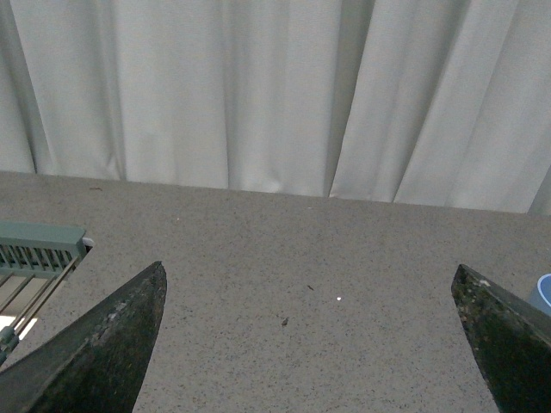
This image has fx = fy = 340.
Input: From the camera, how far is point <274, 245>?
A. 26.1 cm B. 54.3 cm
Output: B
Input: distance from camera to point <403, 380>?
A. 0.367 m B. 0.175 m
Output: A
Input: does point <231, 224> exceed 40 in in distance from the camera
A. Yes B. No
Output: B
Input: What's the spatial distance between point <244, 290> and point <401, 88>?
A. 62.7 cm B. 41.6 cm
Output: B
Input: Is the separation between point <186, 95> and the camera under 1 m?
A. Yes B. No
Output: A
